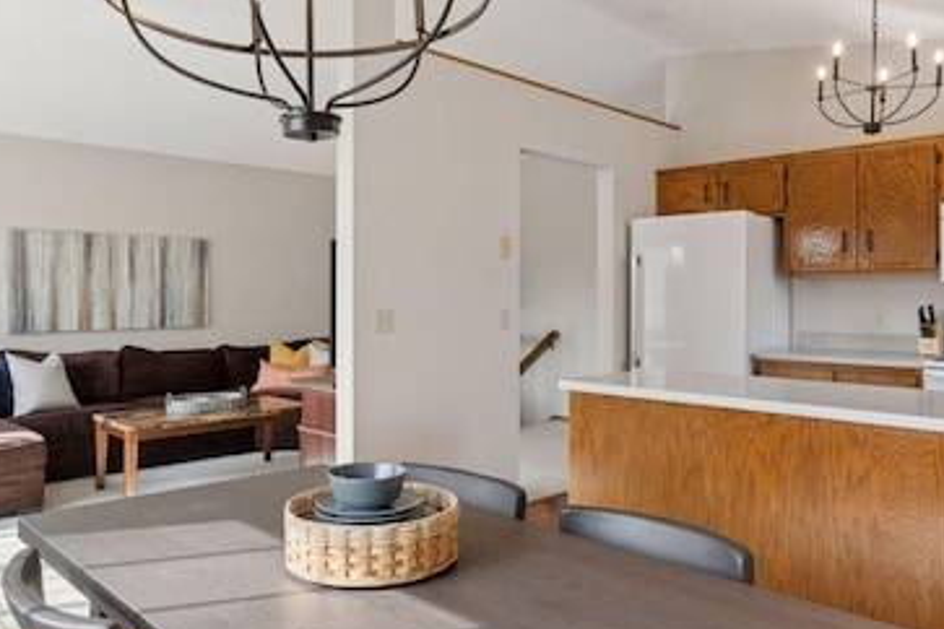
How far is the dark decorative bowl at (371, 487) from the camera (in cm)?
149.3
